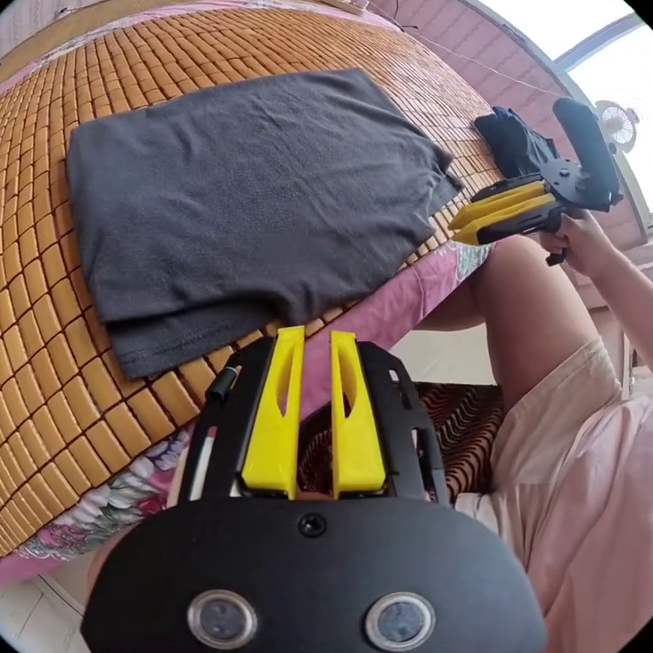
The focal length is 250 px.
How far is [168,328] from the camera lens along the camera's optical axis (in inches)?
8.22

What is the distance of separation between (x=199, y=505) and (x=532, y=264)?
62.5 centimetres

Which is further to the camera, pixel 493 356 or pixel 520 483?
pixel 493 356

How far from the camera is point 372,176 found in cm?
33.4

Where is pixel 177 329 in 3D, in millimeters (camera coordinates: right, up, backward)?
(-140, -2, -212)

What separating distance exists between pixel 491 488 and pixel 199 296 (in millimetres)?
510

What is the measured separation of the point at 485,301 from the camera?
512 mm

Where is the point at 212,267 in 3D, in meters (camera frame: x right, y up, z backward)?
(-0.114, 0.059, -0.232)

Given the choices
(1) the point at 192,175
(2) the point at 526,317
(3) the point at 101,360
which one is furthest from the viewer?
(2) the point at 526,317

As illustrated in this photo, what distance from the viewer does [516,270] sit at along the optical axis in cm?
43.9

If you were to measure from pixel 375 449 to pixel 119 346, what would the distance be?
23.7 cm

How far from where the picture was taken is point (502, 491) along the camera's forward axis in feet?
0.86

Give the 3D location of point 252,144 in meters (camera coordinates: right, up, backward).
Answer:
(-0.097, 0.242, -0.275)

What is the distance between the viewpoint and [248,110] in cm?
28.2

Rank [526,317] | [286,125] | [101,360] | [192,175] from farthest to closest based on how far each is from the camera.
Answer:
[526,317], [286,125], [192,175], [101,360]

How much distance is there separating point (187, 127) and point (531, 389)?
0.66 m

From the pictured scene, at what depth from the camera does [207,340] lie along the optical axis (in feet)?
0.72

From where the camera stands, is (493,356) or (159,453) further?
(493,356)

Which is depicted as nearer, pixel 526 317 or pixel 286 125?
pixel 286 125

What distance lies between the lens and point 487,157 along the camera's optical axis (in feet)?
1.79

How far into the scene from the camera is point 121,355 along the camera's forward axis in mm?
184

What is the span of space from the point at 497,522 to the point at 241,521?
380mm

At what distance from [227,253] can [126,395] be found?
0.572 ft
